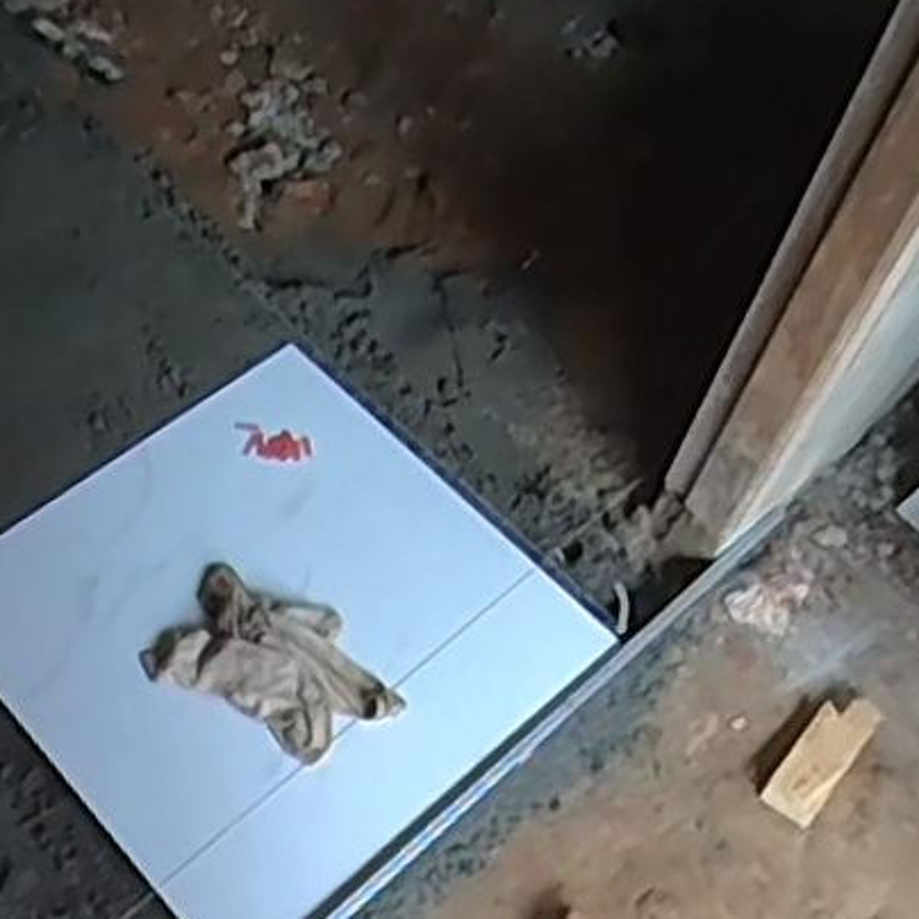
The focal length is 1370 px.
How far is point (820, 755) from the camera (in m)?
1.55
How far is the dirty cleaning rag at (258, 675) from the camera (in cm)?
154.5
